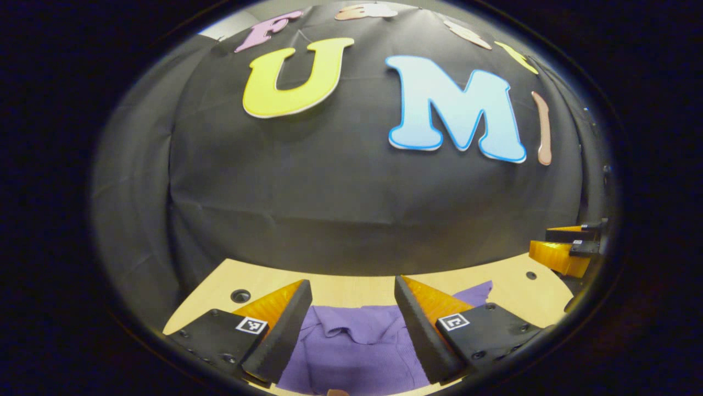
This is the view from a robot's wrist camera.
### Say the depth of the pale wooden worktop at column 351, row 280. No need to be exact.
45 cm

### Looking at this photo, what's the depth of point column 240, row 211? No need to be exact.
46 cm

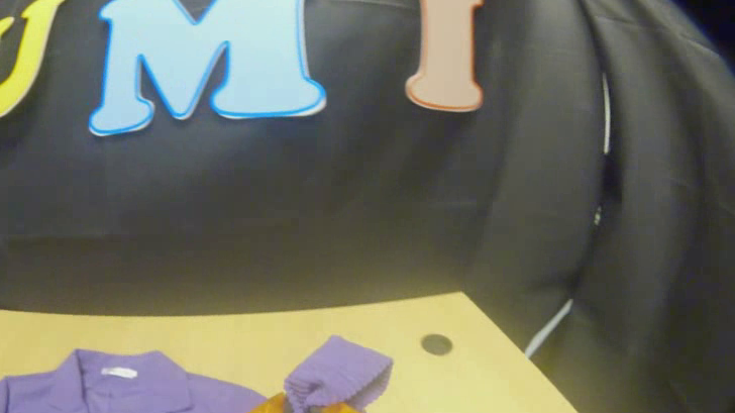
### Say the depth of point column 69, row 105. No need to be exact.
32 cm

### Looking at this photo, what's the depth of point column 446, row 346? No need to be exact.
45 cm

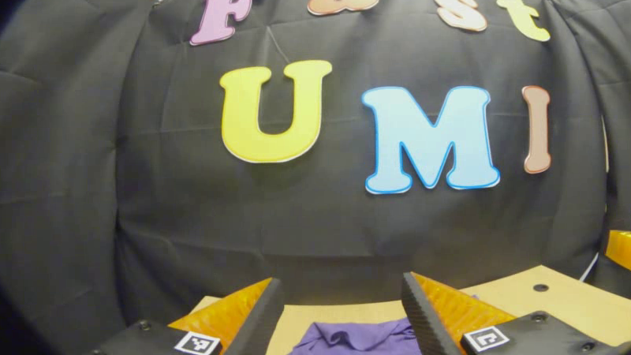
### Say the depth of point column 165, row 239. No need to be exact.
78 cm

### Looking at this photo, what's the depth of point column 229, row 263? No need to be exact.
73 cm

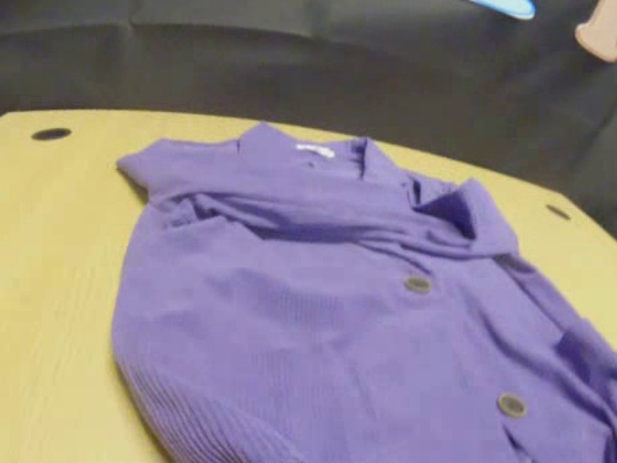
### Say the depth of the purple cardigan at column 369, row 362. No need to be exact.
27 cm

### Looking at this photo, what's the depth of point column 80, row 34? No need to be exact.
65 cm

